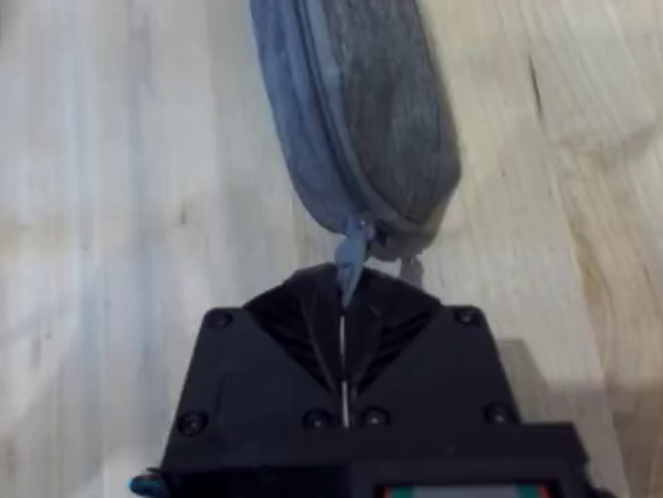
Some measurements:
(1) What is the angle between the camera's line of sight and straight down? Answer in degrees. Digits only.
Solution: 24
